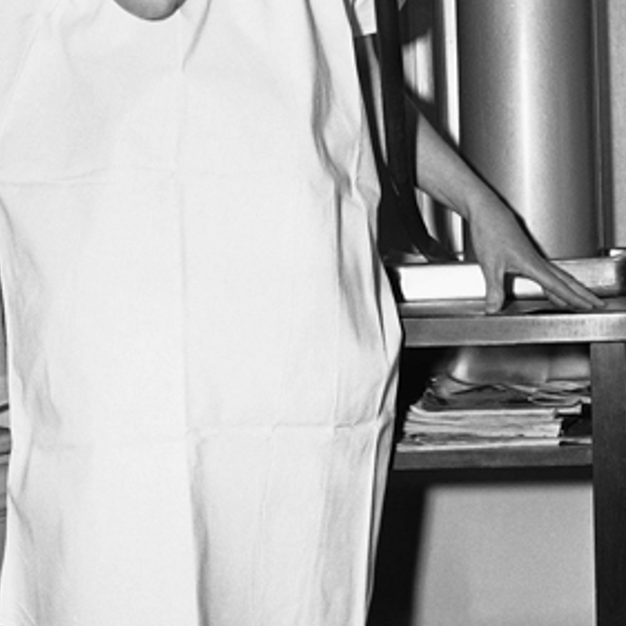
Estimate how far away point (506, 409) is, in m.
2.297
